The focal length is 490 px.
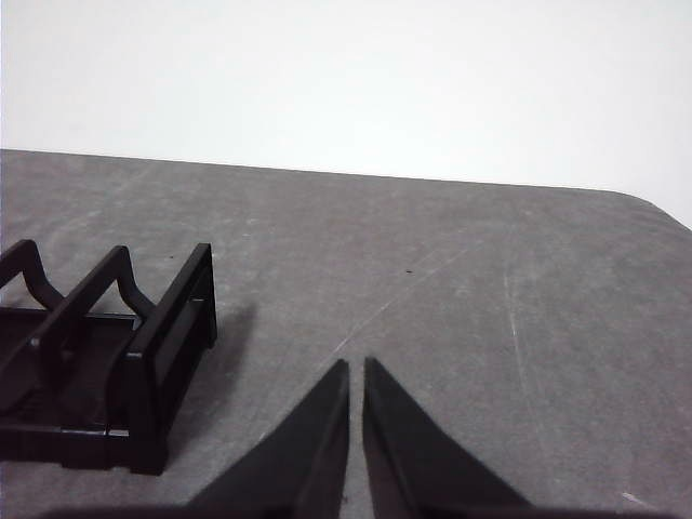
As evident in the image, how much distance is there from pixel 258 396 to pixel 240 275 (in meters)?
0.156

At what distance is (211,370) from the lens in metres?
0.328

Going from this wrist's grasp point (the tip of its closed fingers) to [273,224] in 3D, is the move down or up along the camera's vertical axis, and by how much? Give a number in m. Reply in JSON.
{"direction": "up", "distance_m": 0.067}

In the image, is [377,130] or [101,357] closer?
[101,357]

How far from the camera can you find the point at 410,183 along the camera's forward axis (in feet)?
2.349

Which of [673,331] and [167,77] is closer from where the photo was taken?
[673,331]

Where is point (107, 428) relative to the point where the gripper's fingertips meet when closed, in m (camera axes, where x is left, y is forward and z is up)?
(0.128, 0.128, -0.058)

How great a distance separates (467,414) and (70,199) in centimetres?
50.4

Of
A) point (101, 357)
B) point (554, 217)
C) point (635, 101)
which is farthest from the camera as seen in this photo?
point (635, 101)

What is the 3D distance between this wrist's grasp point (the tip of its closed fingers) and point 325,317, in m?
0.271

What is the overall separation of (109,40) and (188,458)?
0.606 meters

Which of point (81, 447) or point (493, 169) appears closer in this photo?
point (81, 447)

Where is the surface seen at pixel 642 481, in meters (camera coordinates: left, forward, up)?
(-0.162, 0.274, -0.126)

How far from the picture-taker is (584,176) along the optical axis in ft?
2.397

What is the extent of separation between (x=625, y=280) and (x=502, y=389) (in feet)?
0.795

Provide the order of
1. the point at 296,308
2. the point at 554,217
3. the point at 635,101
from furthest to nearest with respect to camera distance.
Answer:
the point at 635,101
the point at 554,217
the point at 296,308

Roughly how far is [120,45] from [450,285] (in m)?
0.548

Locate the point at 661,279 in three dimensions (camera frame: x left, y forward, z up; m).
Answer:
(-0.311, 0.497, -0.022)

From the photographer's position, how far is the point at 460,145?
28.04 inches

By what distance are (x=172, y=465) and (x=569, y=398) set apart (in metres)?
0.252

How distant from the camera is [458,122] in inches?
27.46

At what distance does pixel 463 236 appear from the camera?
1.829ft

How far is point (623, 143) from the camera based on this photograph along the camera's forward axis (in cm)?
70.7

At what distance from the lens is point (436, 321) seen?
1.309ft

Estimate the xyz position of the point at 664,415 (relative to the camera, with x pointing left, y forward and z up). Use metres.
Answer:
(-0.204, 0.323, -0.104)

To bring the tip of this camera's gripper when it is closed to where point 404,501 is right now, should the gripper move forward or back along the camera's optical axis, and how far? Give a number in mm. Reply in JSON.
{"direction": "back", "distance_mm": 52}

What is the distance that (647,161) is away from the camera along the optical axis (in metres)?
0.718
